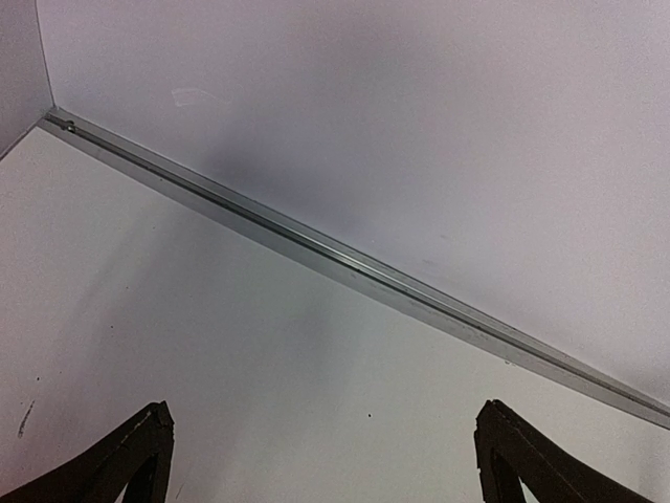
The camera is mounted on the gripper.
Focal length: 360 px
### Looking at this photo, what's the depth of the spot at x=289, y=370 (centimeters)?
Roughly 22.0 centimeters.

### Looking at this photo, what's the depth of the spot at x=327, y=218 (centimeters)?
Roughly 28.5 centimeters.

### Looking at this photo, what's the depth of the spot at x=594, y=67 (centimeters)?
Roughly 12.9 centimeters.

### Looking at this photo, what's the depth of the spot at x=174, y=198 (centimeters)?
Roughly 25.5 centimeters.

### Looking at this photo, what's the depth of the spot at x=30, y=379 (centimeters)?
Roughly 15.6 centimeters.

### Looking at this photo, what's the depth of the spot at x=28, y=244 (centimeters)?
Roughly 19.3 centimeters.

